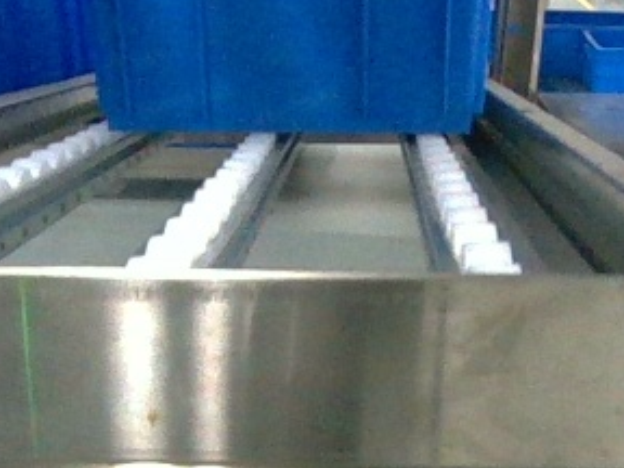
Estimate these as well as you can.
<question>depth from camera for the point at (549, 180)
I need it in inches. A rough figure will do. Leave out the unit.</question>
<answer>21</answer>
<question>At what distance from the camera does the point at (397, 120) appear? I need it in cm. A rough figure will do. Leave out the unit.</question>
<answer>75</answer>
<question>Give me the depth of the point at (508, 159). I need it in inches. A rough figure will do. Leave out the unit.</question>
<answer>27</answer>
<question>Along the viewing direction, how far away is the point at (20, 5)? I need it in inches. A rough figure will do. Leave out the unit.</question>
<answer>37</answer>
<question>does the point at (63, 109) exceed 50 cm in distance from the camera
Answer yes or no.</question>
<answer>Yes</answer>
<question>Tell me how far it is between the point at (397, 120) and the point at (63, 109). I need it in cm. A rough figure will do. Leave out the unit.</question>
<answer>35</answer>
